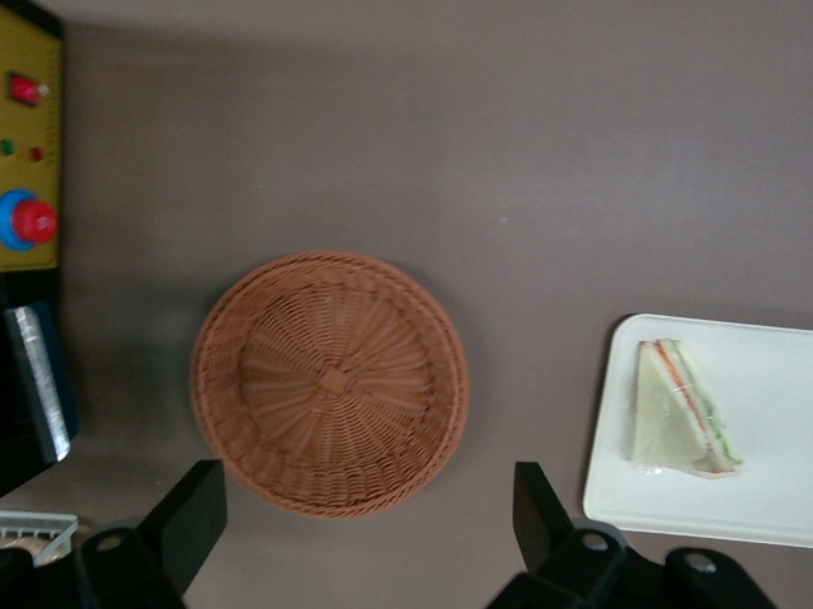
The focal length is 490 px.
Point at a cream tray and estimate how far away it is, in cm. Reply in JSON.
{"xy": [762, 382], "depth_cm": 56.4}
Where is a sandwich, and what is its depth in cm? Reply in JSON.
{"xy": [680, 409], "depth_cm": 53.4}
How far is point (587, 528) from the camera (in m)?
0.110
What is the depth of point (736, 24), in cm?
50.2
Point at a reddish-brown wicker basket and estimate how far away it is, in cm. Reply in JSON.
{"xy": [332, 382], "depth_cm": 55.1}
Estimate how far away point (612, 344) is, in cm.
55.4
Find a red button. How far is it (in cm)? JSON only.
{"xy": [32, 216], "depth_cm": 45.8}
